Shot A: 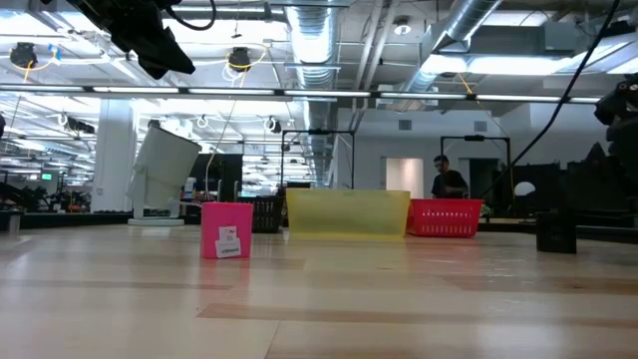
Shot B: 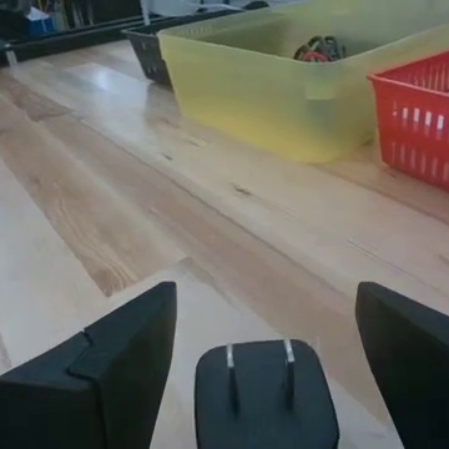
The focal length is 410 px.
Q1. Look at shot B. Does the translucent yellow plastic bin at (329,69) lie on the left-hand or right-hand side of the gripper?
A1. Right

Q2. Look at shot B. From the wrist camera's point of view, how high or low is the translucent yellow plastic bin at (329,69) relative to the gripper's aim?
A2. Up: 5.9 centimetres

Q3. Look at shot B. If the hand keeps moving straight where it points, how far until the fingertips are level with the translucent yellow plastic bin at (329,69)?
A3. Roughly 14.6 centimetres

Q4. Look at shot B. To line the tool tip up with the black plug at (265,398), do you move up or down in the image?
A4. Down

